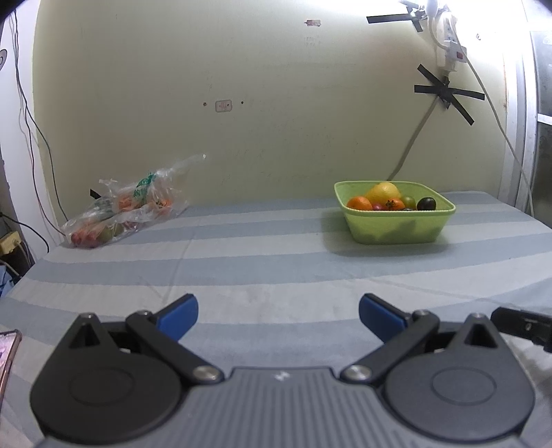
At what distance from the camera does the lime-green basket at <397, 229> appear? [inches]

It's 12.4 inches away.

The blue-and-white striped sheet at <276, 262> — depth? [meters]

0.321 meters, roughly.

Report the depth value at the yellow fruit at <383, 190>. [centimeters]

About 36.2 centimeters from the camera.

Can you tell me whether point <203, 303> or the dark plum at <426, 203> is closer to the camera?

Point <203, 303> is nearer the lens.

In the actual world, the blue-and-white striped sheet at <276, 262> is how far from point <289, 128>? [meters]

That's roughly 0.304 meters.

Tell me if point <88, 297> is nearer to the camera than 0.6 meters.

yes

